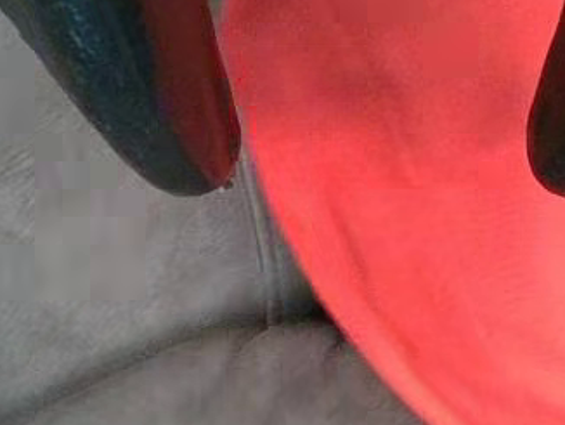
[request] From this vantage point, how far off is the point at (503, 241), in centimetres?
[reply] About 15.0 cm
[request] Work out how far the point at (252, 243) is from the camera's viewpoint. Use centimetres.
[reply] About 24.2 cm
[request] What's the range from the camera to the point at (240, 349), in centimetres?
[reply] About 22.4 cm
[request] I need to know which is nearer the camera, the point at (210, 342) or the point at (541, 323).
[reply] The point at (541, 323)
